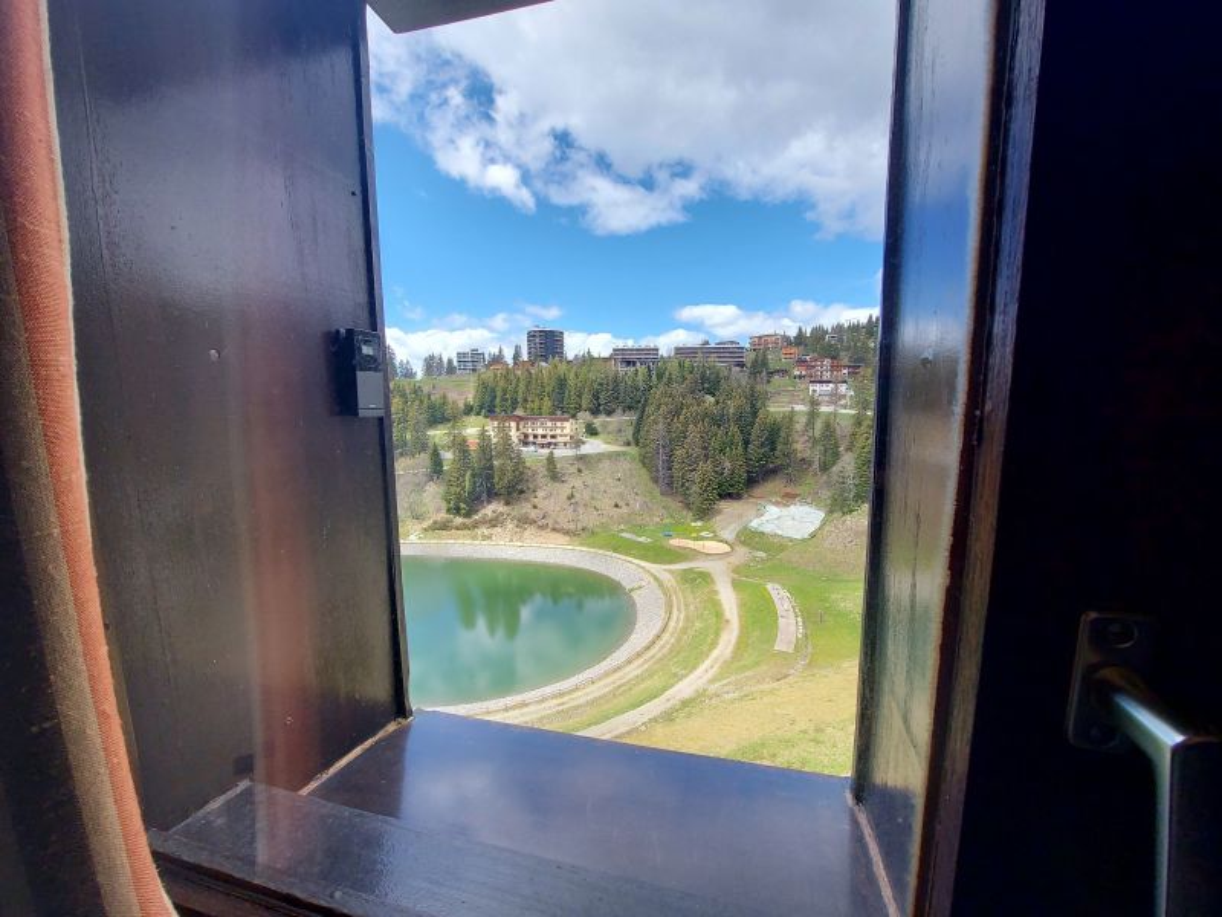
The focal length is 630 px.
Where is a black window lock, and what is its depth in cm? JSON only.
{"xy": [361, 373], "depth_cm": 54.1}
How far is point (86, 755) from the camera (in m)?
0.33
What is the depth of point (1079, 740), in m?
0.34
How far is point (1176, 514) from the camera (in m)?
0.33
